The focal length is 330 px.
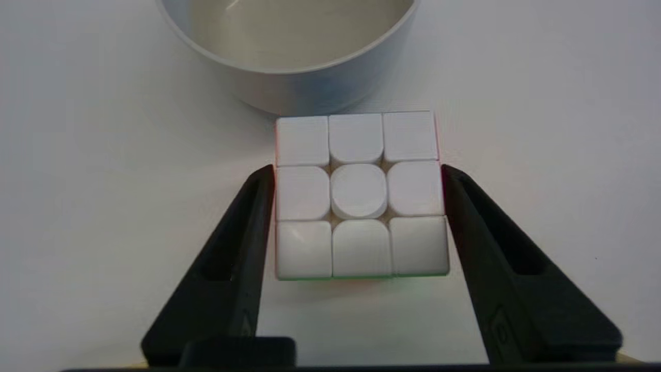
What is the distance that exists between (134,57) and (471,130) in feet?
0.65

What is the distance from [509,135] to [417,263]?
0.11 metres

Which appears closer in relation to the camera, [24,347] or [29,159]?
[24,347]

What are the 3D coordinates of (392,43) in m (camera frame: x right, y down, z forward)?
(0.023, -0.058, 0.131)

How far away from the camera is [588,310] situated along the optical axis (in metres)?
0.07

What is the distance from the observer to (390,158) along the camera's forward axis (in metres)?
0.12

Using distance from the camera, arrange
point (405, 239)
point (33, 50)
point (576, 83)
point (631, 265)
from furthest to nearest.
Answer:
point (33, 50) → point (576, 83) → point (631, 265) → point (405, 239)

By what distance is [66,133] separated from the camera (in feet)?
0.61

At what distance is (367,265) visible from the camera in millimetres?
107

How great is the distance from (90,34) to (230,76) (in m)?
0.14

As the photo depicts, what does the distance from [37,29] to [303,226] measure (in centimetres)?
22.5

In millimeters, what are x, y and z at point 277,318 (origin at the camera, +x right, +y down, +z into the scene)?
(-28, 60, 158)

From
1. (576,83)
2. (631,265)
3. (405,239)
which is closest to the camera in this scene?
(405,239)

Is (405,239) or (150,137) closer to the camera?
(405,239)

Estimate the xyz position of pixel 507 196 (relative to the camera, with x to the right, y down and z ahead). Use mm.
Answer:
(86, 3, 166)

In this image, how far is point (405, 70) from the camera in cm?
18.5

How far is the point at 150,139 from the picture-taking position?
183mm

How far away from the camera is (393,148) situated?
115mm

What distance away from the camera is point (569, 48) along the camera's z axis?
184mm

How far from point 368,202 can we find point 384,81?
0.10 metres

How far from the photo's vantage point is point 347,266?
10.8cm

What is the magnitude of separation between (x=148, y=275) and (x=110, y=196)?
0.05 metres

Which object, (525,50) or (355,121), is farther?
(525,50)
